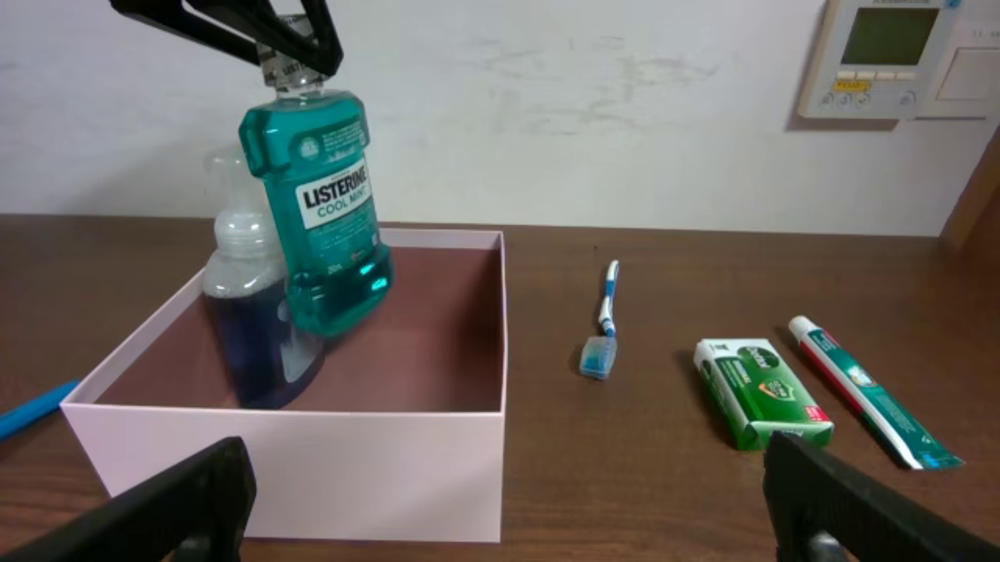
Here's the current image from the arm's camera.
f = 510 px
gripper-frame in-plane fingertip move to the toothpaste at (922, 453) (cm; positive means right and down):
26.1, 15.4
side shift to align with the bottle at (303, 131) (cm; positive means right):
-9.4
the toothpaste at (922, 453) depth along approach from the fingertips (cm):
16.6
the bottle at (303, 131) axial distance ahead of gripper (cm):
18.0
